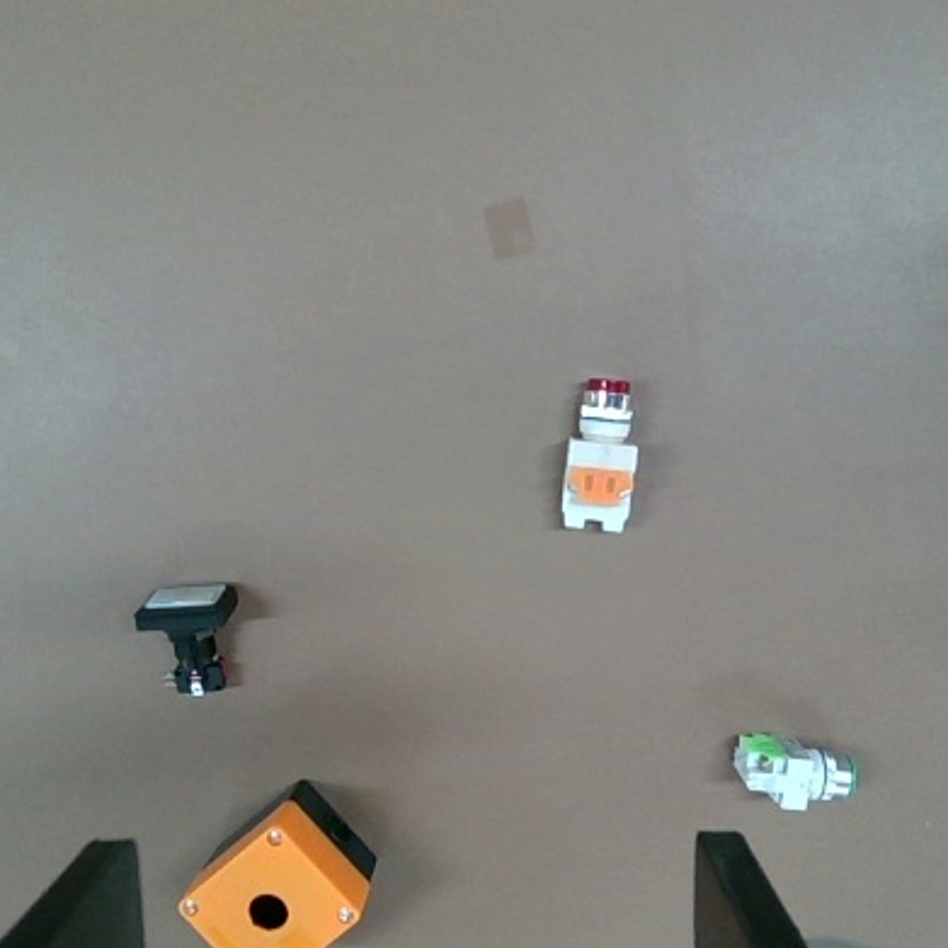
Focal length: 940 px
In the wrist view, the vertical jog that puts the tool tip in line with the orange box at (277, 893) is 17.8 centimetres down.
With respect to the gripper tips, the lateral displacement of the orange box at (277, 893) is 10.1 centimetres left.
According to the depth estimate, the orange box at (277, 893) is 50.5 centimetres from the camera.
